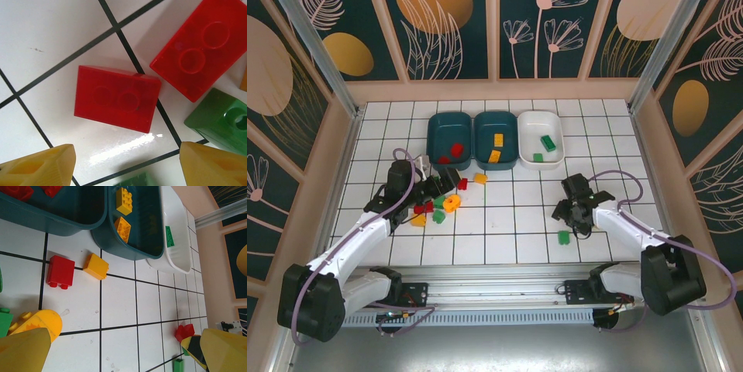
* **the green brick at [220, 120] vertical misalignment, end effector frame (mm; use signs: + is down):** -25
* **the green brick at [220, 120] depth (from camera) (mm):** 79
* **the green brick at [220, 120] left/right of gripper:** right
